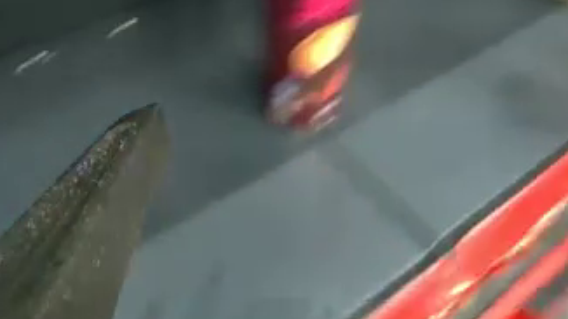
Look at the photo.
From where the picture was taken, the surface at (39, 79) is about 0.440 m away.
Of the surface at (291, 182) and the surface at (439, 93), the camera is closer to the surface at (291, 182).
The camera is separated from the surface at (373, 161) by 0.425 m.
